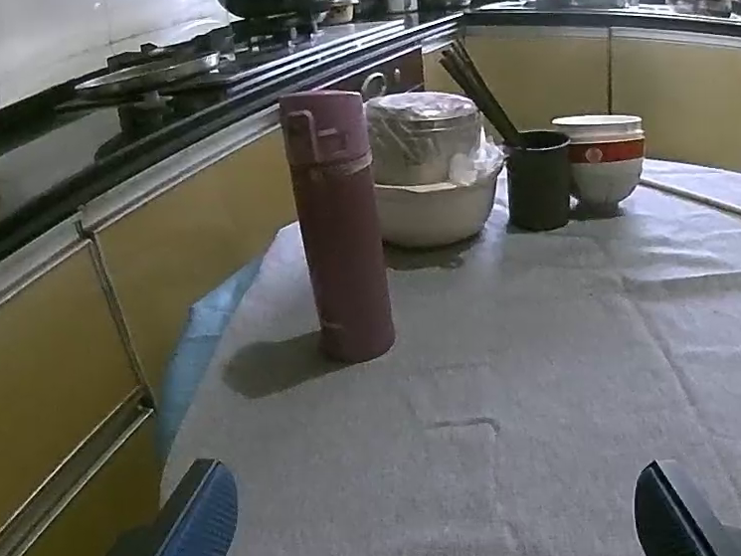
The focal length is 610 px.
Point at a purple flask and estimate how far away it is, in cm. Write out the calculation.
Pixel: (339, 230)
Endpoints: (300, 231), (378, 220)
Span in the image = sqrt((378 - 300)**2 + (231 - 220)**2) = 79 px
Physical span ~ 6.1 cm
Distance = focal length * physical span / span in the image = 610 * 6.1 / 79 = 47.1 cm
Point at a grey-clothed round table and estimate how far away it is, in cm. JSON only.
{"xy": [633, 419], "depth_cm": 42.5}
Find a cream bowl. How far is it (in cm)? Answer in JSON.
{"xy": [433, 210], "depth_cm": 64.1}
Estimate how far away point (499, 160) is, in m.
0.677
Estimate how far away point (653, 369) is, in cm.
47.1
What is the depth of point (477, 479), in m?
0.388
